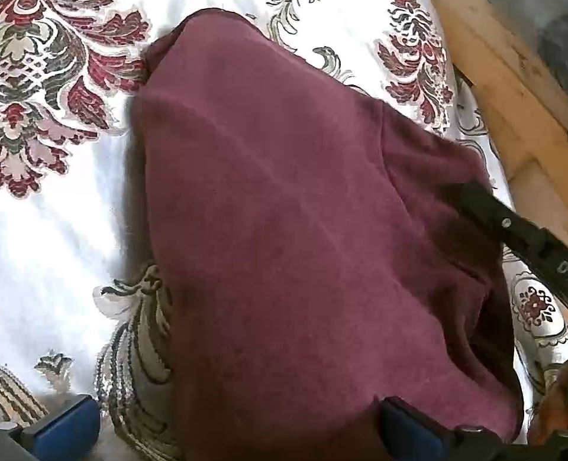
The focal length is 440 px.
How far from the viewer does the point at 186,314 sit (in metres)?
0.158

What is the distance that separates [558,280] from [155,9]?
28.3 cm

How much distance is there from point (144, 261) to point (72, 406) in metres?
0.085

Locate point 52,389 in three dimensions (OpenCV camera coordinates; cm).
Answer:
(-8.1, 5.5, 13.4)

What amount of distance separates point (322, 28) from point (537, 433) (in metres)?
0.355

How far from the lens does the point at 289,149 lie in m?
0.211

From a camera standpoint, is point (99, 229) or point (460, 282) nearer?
point (99, 229)

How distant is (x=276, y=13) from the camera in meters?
0.360

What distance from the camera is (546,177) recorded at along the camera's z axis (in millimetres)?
469

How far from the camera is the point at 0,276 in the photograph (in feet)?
0.471

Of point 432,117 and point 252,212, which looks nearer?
point 252,212

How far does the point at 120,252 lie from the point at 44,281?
0.126 feet

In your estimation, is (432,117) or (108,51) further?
(432,117)

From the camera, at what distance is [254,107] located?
21.3cm

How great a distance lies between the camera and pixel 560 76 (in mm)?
423

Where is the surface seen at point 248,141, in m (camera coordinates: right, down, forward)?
(-0.016, -0.042, 0.204)

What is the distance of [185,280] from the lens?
0.161 metres

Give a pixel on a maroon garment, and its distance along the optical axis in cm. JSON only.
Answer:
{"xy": [291, 257], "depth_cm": 17.2}
